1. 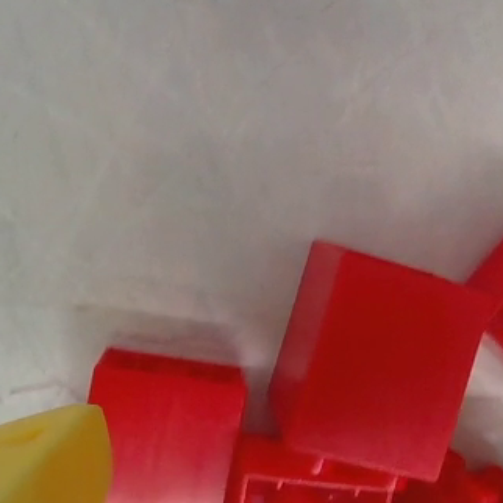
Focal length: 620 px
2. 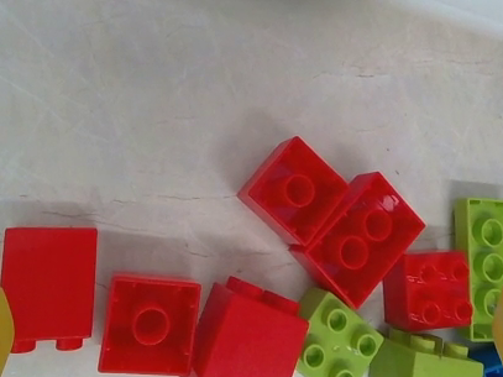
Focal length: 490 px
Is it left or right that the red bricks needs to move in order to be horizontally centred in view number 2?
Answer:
right
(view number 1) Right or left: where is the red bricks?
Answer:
right
